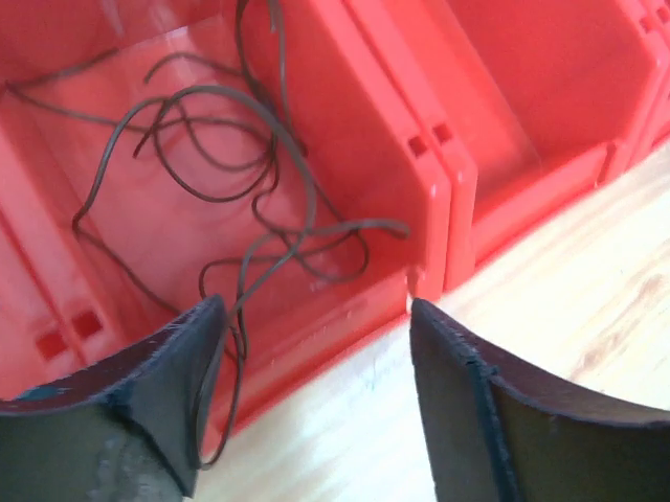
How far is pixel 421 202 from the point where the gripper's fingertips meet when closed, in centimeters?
5.0

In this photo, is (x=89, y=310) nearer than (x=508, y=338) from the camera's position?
Yes

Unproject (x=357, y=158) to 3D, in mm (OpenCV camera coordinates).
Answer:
(8, -36, 175)

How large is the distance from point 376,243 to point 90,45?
0.148 metres

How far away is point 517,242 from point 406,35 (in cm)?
12.7

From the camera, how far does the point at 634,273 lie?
0.265m

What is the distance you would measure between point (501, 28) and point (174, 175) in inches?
7.14

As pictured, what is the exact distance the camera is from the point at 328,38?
152 mm

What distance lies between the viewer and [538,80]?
0.766 feet

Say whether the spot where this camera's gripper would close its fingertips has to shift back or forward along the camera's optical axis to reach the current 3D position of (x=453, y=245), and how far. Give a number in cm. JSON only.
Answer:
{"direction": "forward", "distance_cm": 2.1}

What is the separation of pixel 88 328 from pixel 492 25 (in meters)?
0.238

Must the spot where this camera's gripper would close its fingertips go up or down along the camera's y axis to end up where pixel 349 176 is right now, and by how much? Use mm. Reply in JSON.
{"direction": "up", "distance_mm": 50}

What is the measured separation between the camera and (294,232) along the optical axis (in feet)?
0.694

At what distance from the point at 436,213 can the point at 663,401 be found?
8.09 inches

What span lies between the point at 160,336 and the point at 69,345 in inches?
1.10

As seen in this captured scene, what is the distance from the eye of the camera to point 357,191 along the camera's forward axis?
19.0cm

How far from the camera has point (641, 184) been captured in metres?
0.277

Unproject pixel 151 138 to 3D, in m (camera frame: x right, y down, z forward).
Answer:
(-0.084, -0.051, 0.202)

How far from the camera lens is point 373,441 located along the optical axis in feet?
0.682

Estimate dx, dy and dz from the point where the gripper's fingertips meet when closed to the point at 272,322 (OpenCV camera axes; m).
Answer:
(-0.022, 0.013, 0.054)

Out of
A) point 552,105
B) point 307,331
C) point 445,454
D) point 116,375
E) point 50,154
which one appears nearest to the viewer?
point 116,375

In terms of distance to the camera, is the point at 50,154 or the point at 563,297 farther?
the point at 563,297

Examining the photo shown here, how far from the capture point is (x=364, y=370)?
21.2cm

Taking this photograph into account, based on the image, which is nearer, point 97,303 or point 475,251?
point 97,303

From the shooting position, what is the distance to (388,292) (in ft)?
0.573

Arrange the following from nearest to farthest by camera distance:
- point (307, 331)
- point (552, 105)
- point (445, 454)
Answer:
point (445, 454) < point (307, 331) < point (552, 105)

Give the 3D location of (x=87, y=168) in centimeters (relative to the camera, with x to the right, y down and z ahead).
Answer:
(-10.8, -3.6, 19.3)
